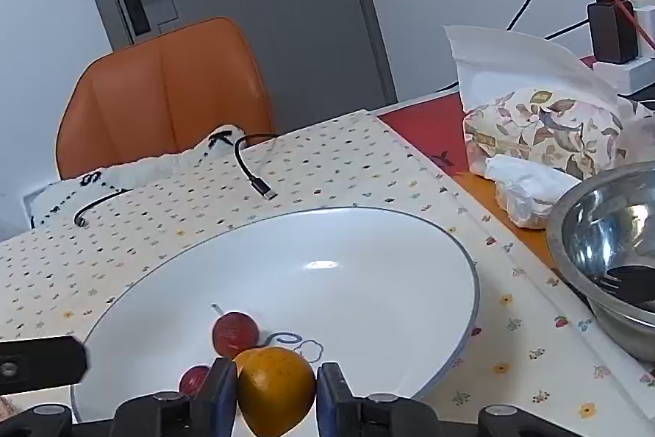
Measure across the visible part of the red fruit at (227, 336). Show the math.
Real size ≈ 2.5 cm
Edges: (213, 345), (254, 321)
Size in pixels = √((254 − 213)² + (345 − 321)²) = 48 px
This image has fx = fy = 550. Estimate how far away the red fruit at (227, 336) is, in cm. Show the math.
Distance = focal length × real size / size in pixels = 550 × 2.5 / 48 = 28.6 cm
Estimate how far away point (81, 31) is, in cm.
163.0
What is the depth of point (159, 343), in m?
0.309
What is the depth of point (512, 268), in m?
0.285
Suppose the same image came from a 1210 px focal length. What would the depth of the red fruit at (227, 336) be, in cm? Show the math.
Distance = focal length × real size / size in pixels = 1210 × 2.5 / 48 = 63.0 cm
